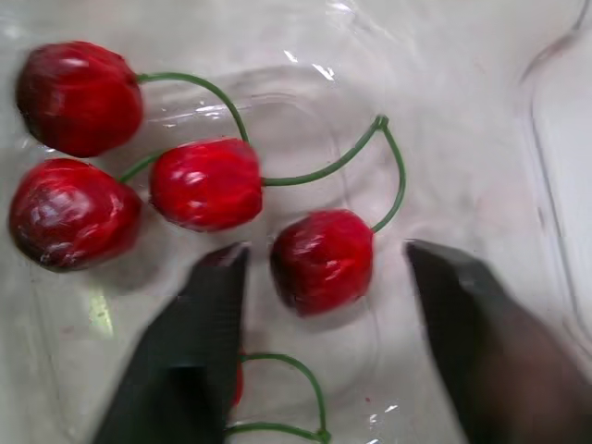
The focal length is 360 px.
**How far is the spot at (166, 201) to the spot at (204, 203) in centimeters? Leave out the unit.**
1.0

**Q: distance between the spot at (293, 80) and the spot at (79, 400) in centimeters? Leave out the unit.**
12.2

**What distance separates the spot at (79, 400) from the camera in centimeters? Leave out the unit.**
11.2

